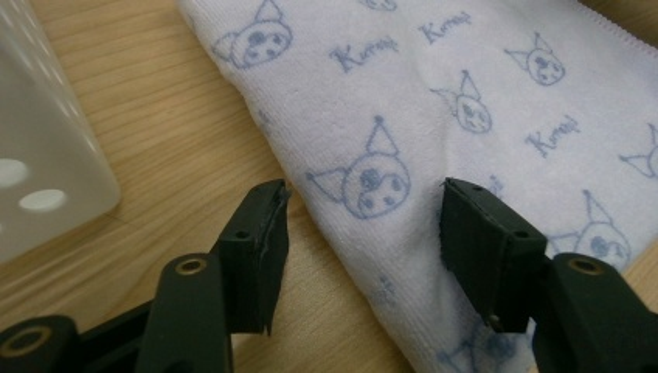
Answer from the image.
Q: Which lies at the greater depth: the spot at (239, 288) or the spot at (520, 14)? Tell me briefly.
A: The spot at (520, 14).
Q: Which lies at the greater depth: the spot at (457, 58) or the spot at (8, 283)? Tell me briefly.
A: The spot at (457, 58).
Q: Which lies at the greater depth: the spot at (145, 187) or the spot at (536, 72)? Tell me briefly.
A: The spot at (536, 72).
Q: Work out how far the spot at (458, 89) is from the camera's viewpoint. Answer in a sentence.
A: The camera is 12.4 cm from the spot at (458, 89).
Q: What's the 3D distance the spot at (8, 283) to the spot at (536, 72)? Tell me briefly.
A: approx 19.7 cm
